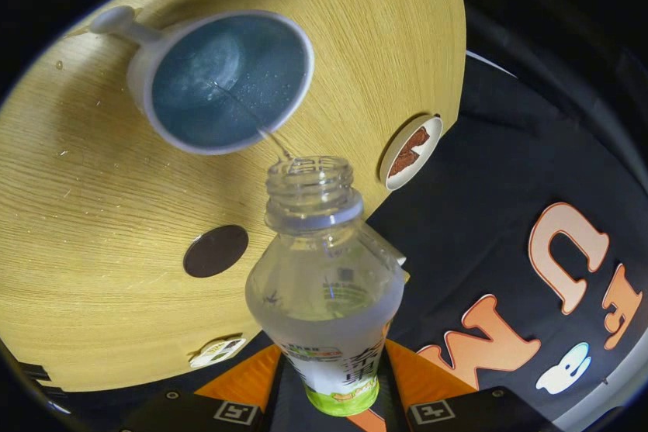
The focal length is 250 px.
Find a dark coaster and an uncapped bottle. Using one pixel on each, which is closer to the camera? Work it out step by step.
Dark coaster: at (216, 250), depth ≈ 35.4 cm
Uncapped bottle: at (326, 288), depth ≈ 8.0 cm
Compare the depths: 8.0 < 35.4
Closer: uncapped bottle
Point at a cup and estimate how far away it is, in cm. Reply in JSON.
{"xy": [220, 79], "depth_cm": 13.7}
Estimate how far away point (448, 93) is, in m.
0.472
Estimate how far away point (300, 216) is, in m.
0.075
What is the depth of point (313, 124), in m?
0.303
